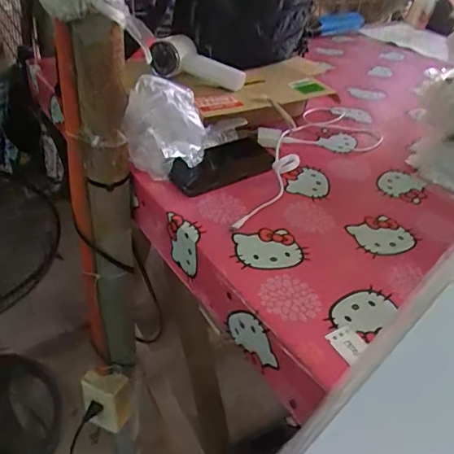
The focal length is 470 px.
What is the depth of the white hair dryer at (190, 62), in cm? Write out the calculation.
Edges: (150, 52), (244, 72)
Physical size ≈ 16.0 cm
Apparent size = √((244 − 150)² + (72 − 52)²) = 96 px
Distance from the camera = focal length × physical size ÷ apparent size = 470 × 16.0 ÷ 96 = 78.3 cm
